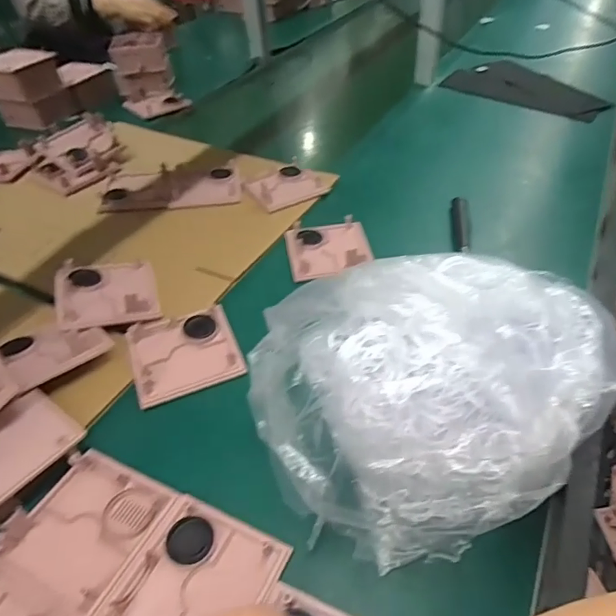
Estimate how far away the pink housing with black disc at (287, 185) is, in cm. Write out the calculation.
Edges: (252, 197), (319, 175)
Real size ≈ 11.2 cm
Apparent size = √((319 - 252)² + (197 - 175)²) = 71 px
Focal length ≈ 470 px
Distance = focal length · real size / apparent size = 470 · 11.2 / 71 = 74.1 cm
